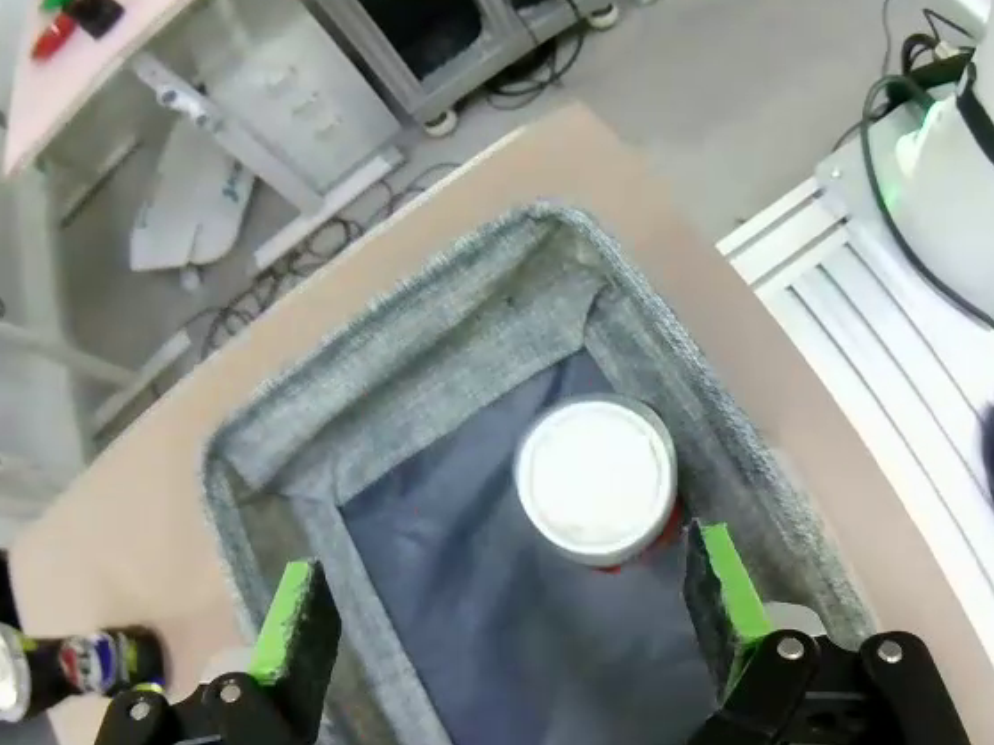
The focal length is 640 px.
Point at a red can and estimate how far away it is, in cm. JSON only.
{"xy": [594, 479], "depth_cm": 18.6}
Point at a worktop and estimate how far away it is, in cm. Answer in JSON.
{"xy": [125, 521], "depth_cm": 40.9}
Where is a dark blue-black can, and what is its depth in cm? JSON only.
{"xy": [79, 662], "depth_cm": 30.3}
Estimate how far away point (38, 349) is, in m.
1.31
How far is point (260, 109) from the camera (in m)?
1.28
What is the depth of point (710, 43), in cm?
128.5
